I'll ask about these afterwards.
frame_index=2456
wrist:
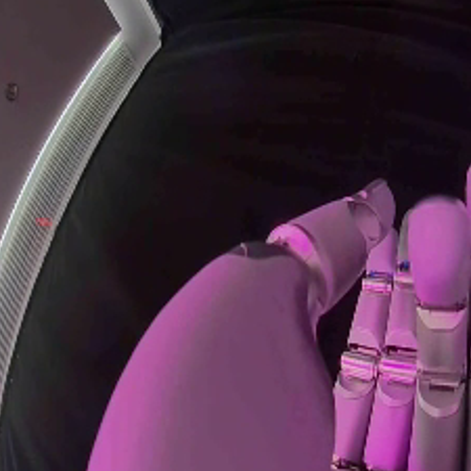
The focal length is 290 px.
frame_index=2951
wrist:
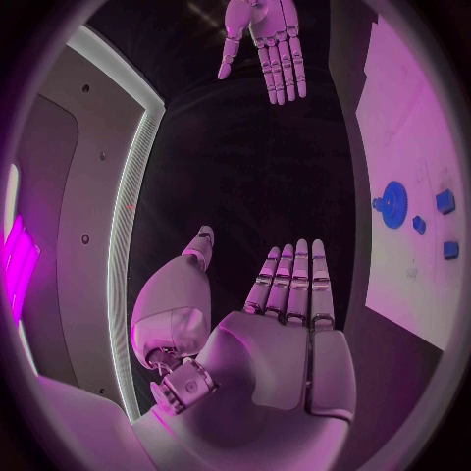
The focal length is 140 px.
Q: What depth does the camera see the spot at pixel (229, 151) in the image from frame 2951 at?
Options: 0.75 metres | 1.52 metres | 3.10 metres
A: 0.75 metres
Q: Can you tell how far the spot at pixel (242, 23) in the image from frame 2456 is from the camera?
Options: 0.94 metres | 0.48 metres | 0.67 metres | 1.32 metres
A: 1.32 metres
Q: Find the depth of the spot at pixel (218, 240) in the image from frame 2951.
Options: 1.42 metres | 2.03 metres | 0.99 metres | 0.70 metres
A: 0.70 metres
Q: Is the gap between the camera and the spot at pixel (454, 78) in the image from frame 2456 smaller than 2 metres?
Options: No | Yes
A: Yes
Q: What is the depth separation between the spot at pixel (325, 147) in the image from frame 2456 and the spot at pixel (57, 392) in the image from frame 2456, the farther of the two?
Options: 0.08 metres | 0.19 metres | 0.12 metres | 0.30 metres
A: 0.12 metres
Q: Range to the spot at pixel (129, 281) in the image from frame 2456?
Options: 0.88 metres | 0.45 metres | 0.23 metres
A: 0.88 metres
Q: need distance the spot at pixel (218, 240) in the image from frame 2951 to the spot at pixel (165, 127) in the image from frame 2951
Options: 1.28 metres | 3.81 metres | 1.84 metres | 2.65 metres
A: 1.28 metres
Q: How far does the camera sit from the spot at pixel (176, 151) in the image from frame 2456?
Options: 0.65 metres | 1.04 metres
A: 1.04 metres
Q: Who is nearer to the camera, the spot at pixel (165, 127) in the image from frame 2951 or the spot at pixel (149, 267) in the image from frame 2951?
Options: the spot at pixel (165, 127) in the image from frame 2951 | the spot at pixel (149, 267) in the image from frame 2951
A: the spot at pixel (149, 267) in the image from frame 2951
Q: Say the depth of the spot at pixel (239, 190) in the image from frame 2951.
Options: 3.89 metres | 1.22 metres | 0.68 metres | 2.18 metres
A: 0.68 metres
